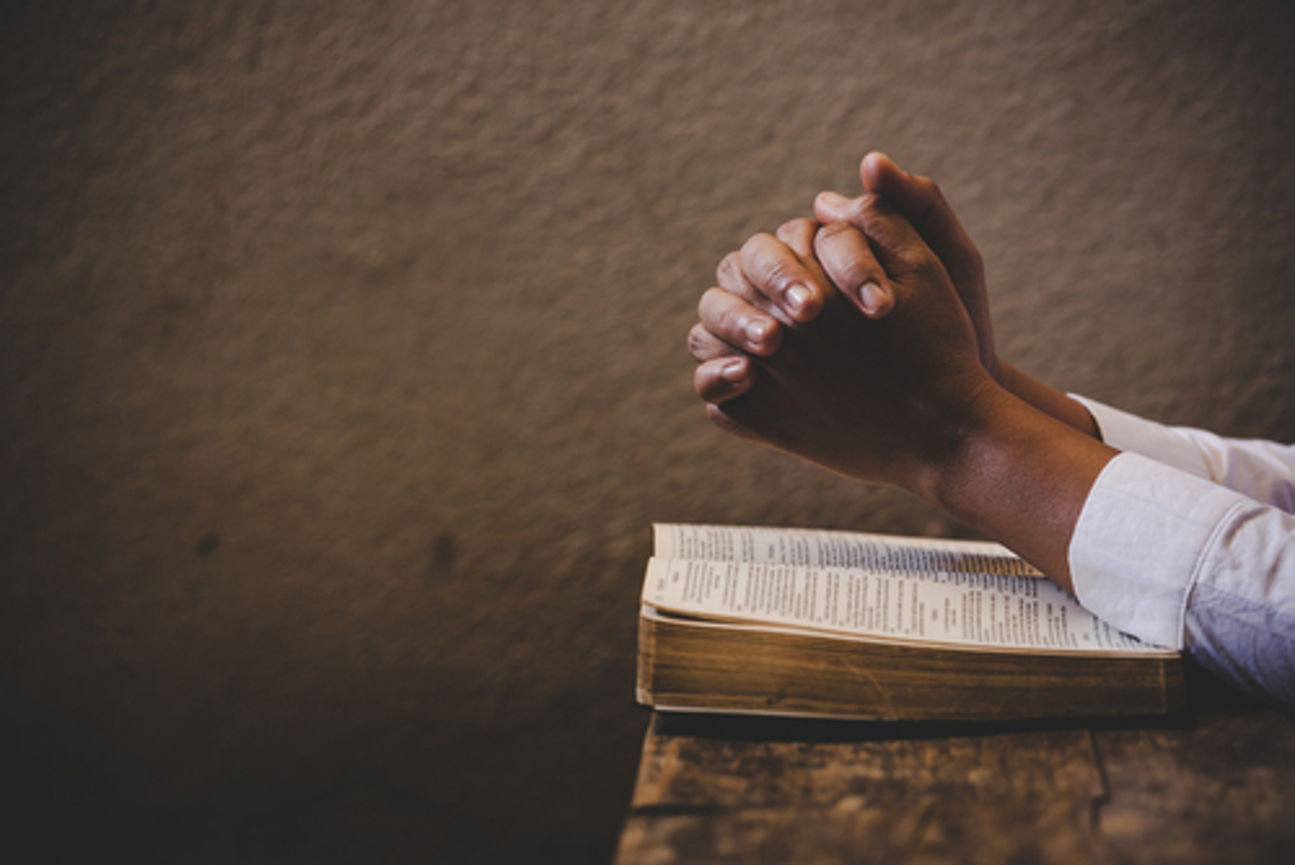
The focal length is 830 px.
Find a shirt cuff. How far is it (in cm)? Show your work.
Location: (1146, 545)
Edges: (1127, 633), (1164, 464)
Size in the image = √((1164 − 1127)² + (633 − 464)²) = 173 px
True size ≈ 6.6 cm
Distance = focal length × true size / size in the image = 830 × 6.6 / 173 = 31.7 cm
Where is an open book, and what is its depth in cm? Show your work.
Location: (876, 630)
Edges: (643, 604), (1182, 672)
Size in the image = √((1182 − 643)² + (672 − 604)²) = 543 px
True size ≈ 20.3 cm
Distance = focal length × true size / size in the image = 830 × 20.3 / 543 = 31.0 cm
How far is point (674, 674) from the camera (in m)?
0.306
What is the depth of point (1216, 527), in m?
0.309
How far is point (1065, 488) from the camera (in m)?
0.331
